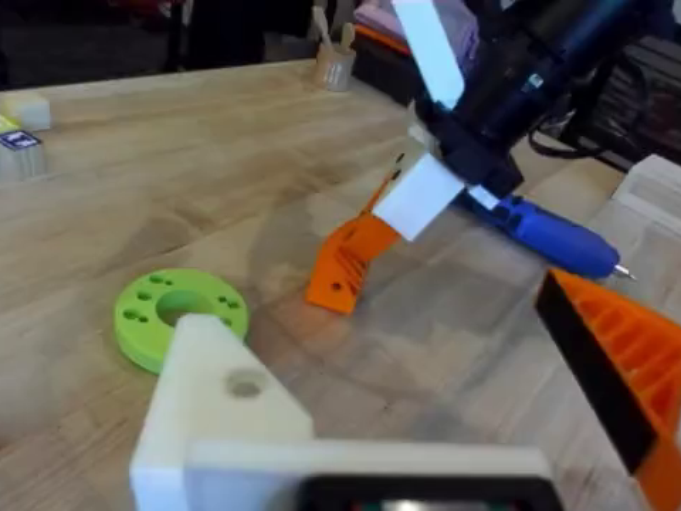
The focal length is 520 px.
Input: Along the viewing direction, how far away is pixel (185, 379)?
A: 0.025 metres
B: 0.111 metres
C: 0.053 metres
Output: B: 0.111 metres
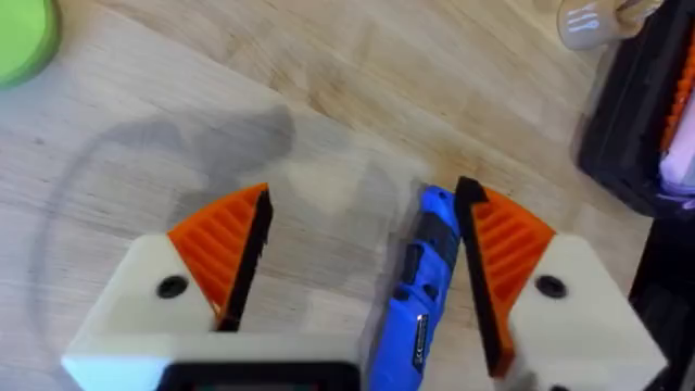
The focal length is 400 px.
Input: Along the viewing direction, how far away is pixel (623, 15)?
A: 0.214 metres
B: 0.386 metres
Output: B: 0.386 metres
